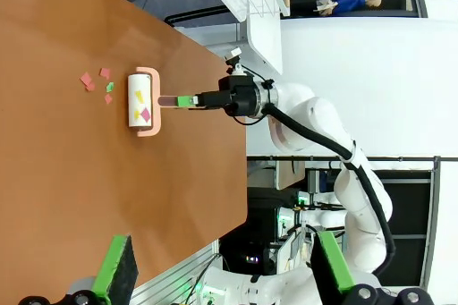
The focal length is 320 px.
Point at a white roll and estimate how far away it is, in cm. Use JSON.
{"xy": [139, 81], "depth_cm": 58.5}
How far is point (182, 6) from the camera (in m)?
2.252
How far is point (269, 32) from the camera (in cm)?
157.7
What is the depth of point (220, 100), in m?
0.650
